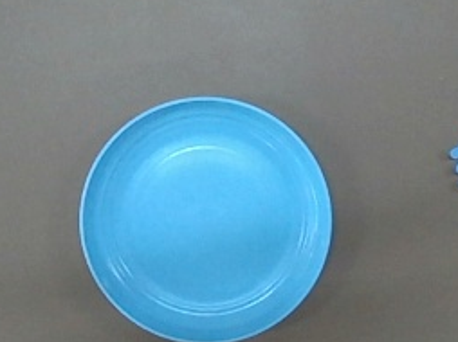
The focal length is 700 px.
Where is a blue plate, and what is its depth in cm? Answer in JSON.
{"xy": [208, 222], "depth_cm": 56.7}
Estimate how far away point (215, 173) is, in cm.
56.3
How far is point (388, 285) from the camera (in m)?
0.58
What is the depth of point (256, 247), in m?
0.57
